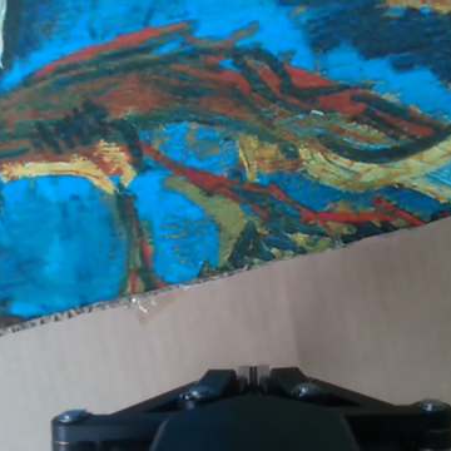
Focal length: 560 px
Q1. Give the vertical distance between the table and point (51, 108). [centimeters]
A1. It's 0.0 centimeters up.

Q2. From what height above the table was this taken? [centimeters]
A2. The camera is at 29.8 centimeters.

